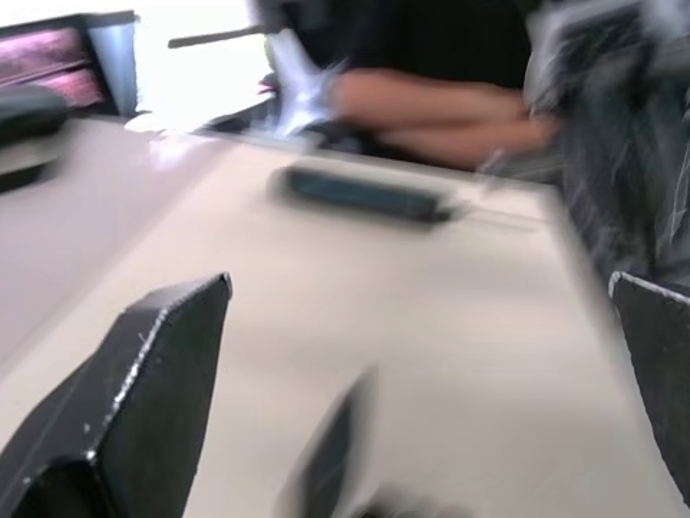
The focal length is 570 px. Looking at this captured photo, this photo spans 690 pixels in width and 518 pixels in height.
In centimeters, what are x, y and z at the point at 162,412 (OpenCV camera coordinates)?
(-2.3, 1.9, 7.3)

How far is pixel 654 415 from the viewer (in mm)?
86

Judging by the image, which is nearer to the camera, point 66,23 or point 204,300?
point 204,300

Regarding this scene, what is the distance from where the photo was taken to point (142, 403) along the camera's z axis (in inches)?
2.66

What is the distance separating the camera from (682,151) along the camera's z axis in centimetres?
15.9

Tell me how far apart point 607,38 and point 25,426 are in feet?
0.690

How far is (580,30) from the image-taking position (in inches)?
7.98

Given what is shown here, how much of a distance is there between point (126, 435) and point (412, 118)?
3.096ft

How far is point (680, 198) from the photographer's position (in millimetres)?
154

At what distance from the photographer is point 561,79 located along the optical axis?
0.687 feet

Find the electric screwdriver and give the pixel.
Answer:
(365, 192)

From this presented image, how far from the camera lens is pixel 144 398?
0.068 m

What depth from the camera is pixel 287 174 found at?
1.956 ft

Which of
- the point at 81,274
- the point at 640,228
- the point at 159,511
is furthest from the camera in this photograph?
the point at 81,274

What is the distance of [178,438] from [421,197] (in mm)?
500

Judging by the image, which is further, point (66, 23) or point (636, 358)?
point (66, 23)

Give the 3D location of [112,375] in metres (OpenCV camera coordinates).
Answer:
(-0.027, 0.013, 0.067)

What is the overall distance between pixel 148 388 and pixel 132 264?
0.400 meters
